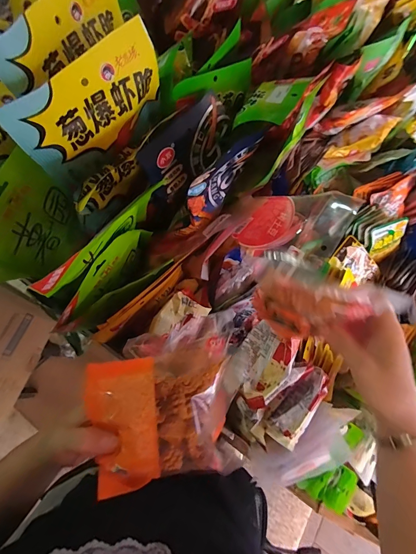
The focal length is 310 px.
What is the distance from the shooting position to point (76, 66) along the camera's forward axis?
276 millimetres

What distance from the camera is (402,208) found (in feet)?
2.333

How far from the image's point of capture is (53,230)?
419 mm

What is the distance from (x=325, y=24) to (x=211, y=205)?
16.71 inches

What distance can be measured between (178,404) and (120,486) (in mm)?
82

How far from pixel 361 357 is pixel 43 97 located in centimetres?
38.4

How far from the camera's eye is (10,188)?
366mm

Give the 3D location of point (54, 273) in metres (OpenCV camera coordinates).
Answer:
(-0.143, -0.006, 0.297)

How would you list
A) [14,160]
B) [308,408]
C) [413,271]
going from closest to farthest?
[14,160] → [308,408] → [413,271]

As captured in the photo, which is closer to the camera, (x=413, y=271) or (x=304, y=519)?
(x=413, y=271)

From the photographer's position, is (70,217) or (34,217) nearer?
(34,217)

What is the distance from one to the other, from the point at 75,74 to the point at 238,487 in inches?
21.99

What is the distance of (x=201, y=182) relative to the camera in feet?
1.249

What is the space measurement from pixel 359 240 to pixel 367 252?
1.42 inches

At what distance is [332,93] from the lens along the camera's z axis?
50.2cm

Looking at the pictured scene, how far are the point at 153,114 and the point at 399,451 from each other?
454 millimetres

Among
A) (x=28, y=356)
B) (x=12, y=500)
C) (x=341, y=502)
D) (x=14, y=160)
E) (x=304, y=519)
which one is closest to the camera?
(x=12, y=500)

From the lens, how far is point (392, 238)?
656mm

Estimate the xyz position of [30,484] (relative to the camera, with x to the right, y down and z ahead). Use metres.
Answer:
(-0.165, 0.191, 0.321)

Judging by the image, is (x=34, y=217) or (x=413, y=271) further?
(x=413, y=271)

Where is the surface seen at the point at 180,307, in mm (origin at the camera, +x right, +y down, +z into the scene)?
(-37, 38, 435)

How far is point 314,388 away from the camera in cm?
43.3

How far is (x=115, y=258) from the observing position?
39.6 cm
